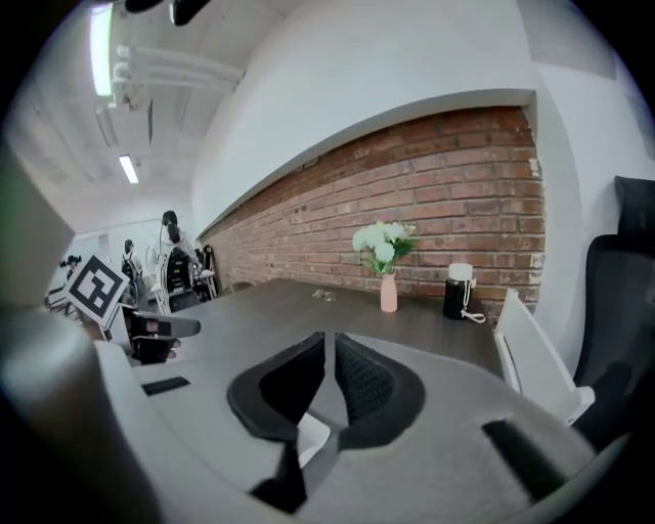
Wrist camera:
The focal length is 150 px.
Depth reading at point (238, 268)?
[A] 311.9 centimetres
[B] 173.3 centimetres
B
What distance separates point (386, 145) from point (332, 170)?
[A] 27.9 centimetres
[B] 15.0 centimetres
A
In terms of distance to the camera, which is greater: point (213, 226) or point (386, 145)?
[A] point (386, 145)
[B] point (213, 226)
B
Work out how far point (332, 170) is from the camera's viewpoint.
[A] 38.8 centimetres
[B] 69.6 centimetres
B
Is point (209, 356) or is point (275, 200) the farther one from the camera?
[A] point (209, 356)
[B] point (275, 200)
B
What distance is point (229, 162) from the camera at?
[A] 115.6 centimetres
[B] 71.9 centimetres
A
